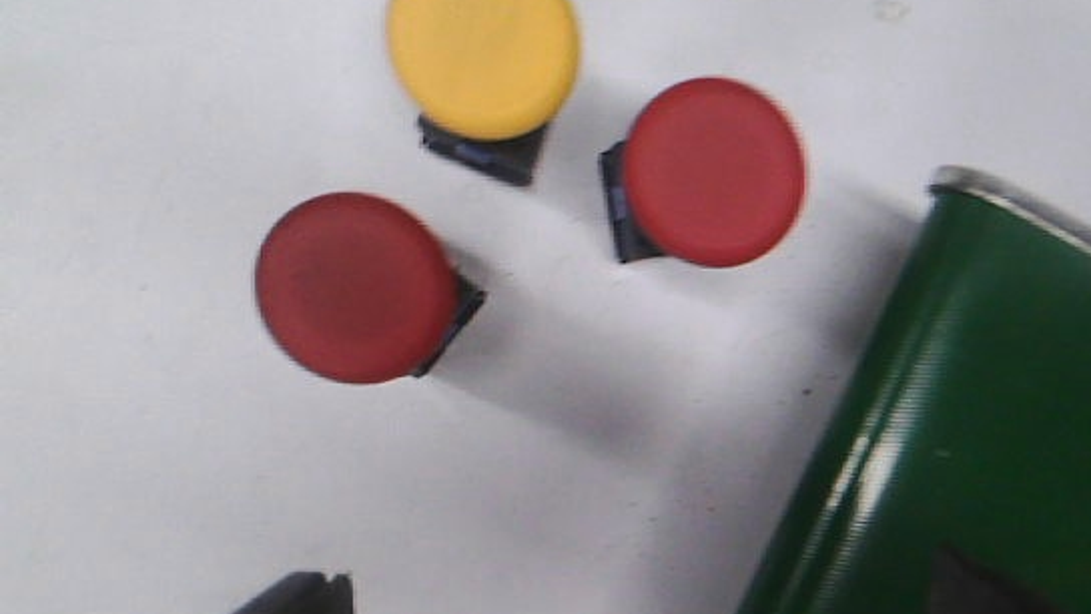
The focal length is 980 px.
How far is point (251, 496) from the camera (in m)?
0.269
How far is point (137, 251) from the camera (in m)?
0.261
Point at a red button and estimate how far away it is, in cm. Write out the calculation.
Position in the image: (353, 281)
Edge pixels: (283, 217), (427, 361)
Span in the image = sqrt((427 - 283)^2 + (361 - 217)^2) = 204 px
Real span: about 3.9 cm
Distance = focal length * real span / span in the image = 980 * 3.9 / 204 = 18.7 cm
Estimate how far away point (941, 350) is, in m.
0.214
